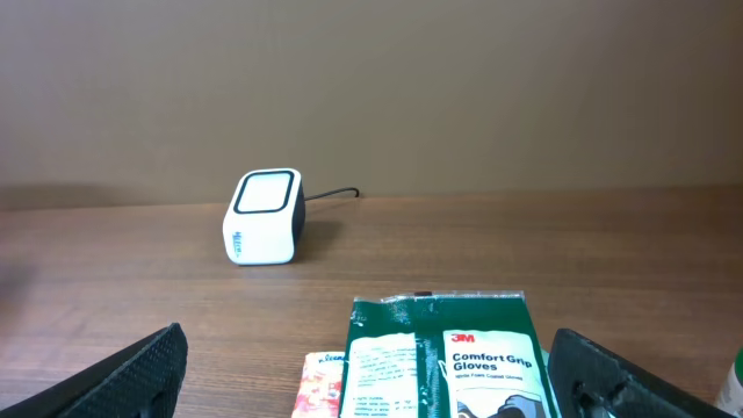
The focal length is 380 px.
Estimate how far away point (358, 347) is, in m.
0.28
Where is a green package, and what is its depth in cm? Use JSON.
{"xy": [445, 361], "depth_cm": 24.7}
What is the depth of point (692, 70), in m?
0.50
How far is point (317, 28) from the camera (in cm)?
53.7
